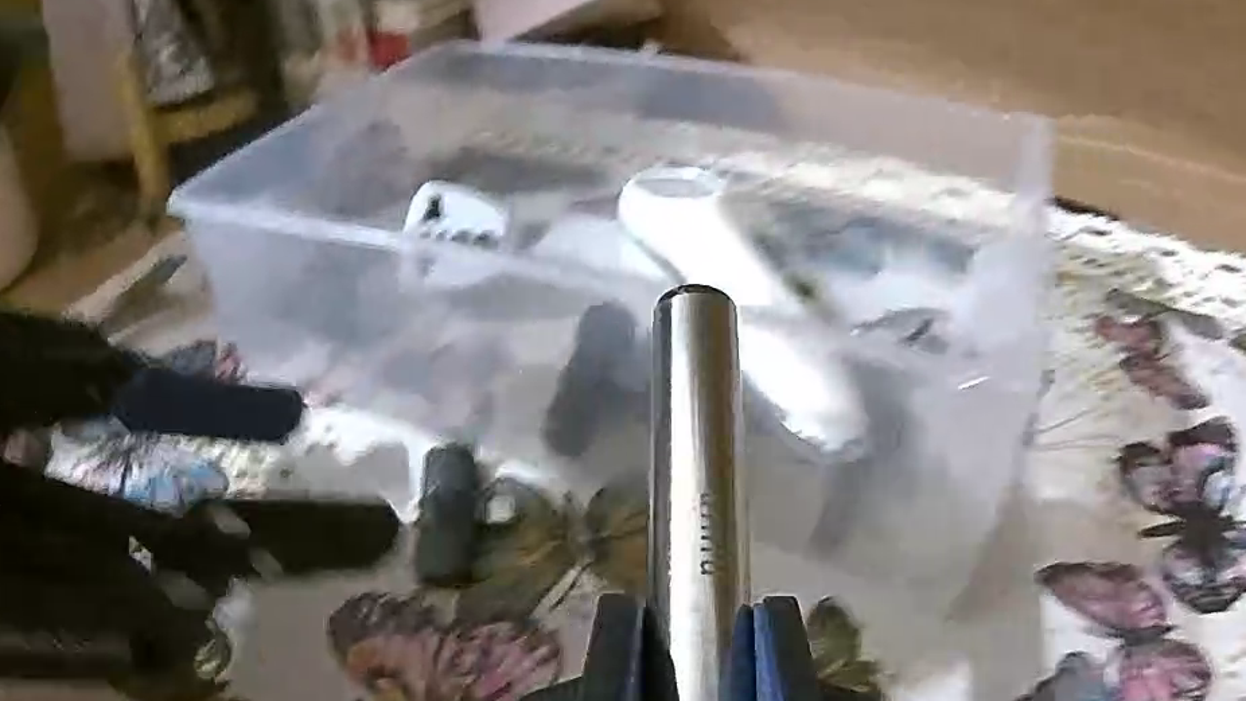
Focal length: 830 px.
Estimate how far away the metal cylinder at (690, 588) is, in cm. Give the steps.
Actual size: about 1.4 cm
Endpoints: (650, 588), (748, 588)
Size in the image = 748 - 650 = 98 px
Distance from the camera = focal length * actual size / size in the image = 830 * 1.4 / 98 = 11.9 cm
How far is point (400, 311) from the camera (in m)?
0.213
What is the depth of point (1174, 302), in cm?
30.8
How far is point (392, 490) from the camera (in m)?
0.231
